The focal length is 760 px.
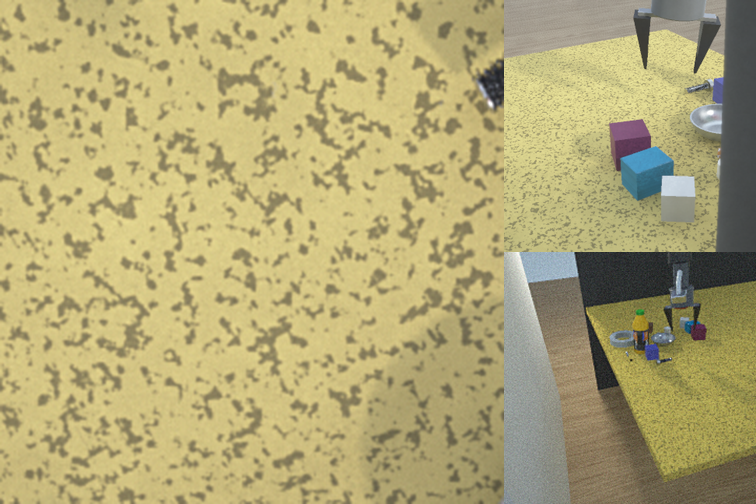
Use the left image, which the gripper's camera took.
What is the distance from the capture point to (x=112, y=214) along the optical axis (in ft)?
0.77

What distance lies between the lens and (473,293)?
0.22 metres

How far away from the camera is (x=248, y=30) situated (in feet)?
0.71

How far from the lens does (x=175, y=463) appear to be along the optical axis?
0.814ft

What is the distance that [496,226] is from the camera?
21.3cm

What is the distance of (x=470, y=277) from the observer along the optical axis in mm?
217

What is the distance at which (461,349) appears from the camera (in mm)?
221
